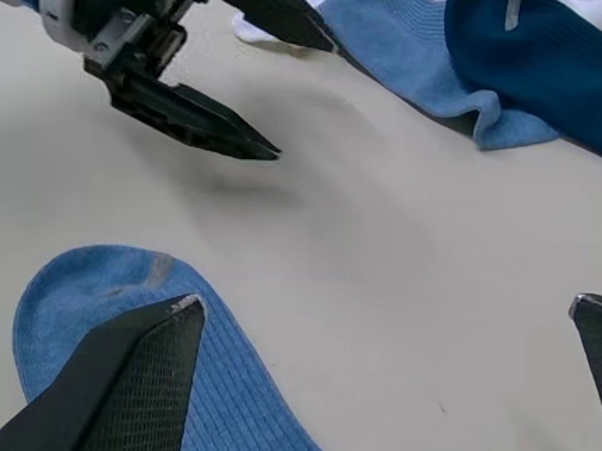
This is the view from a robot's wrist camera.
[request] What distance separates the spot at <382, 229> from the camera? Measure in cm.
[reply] 25 cm
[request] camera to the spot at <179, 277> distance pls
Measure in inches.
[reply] 9 in
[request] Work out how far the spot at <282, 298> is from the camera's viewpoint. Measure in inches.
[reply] 9 in
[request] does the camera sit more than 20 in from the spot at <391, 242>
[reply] no
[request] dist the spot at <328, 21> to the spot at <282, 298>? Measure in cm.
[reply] 21 cm
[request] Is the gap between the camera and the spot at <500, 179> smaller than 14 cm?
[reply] no
